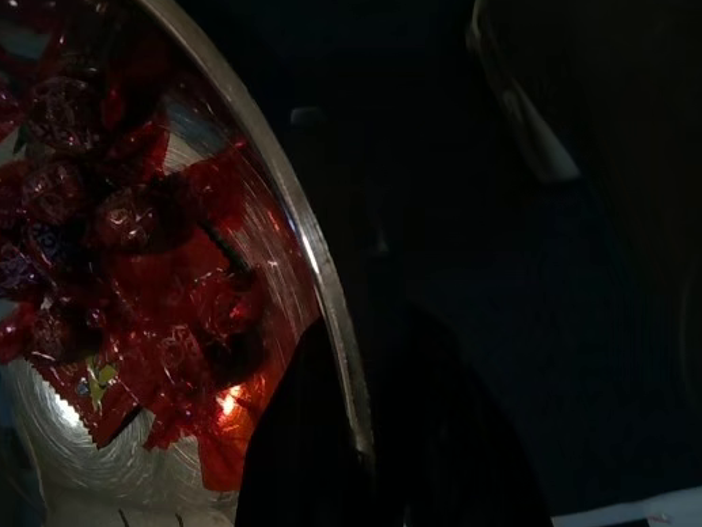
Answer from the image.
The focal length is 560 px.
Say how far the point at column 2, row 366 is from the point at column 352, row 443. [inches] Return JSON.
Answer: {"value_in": 5.6}
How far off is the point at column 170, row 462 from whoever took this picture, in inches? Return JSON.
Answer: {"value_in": 6.2}
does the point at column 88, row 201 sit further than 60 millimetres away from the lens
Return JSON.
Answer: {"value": true}
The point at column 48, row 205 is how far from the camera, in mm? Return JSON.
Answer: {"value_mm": 137}
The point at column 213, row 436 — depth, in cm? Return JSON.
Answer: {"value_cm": 14.4}
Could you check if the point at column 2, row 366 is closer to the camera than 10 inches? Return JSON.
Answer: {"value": true}
